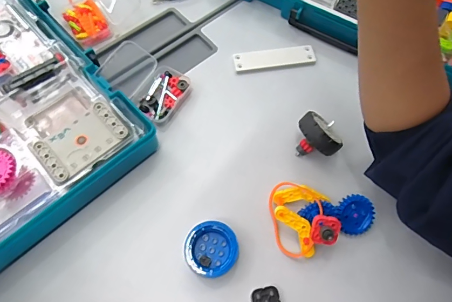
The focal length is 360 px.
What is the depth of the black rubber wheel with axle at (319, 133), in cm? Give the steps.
Endpoints: (296, 146), (342, 146)
Real size ≈ 4.8 cm
Size in pixels = 342 − 296 = 46 px
Depth = focal length × real size / size in pixels = 360 × 4.8 / 46 = 37.6 cm
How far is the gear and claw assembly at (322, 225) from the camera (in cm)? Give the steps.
Endpoints: (269, 213), (375, 213)
Real size ≈ 10.1 cm
Size in pixels = 375 − 269 = 106 px
Depth = focal length × real size / size in pixels = 360 × 10.1 / 106 = 34.3 cm
